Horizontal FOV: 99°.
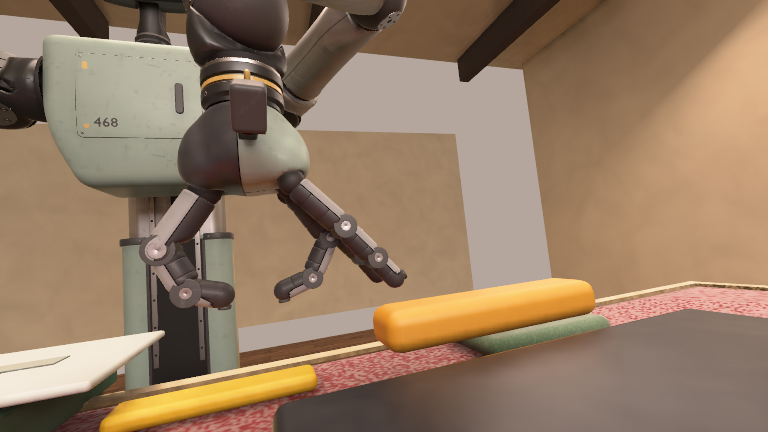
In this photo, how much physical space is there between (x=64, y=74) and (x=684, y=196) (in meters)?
3.083

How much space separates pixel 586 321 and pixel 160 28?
0.901 meters

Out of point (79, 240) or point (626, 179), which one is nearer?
point (626, 179)

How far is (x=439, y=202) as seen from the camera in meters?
5.503

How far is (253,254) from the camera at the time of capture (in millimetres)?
4496

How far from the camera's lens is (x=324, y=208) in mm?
237

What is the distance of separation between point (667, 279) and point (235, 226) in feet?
14.921

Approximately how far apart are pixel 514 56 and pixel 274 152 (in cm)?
381.5

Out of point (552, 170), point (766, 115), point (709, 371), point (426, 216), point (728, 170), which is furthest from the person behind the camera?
point (426, 216)

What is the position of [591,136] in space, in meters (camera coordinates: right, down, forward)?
(1.786, -0.684, 2.856)

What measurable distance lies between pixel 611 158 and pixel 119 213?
5291 millimetres

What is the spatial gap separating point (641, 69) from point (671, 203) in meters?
1.009

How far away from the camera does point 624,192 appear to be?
2621mm

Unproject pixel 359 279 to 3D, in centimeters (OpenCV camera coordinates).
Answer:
(-36.3, 94.2, 492.2)

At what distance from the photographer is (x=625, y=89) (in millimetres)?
2567

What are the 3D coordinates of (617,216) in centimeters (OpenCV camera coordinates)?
(189.0, 0.4, 268.5)

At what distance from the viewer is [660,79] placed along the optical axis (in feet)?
7.672

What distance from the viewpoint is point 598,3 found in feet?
8.887

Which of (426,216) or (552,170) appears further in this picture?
(426,216)

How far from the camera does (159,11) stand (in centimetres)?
69.7

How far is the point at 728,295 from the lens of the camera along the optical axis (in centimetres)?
40.2

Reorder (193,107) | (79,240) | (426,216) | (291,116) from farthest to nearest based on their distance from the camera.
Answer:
(426,216) → (79,240) → (291,116) → (193,107)

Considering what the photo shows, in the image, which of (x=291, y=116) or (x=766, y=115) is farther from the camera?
(x=766, y=115)
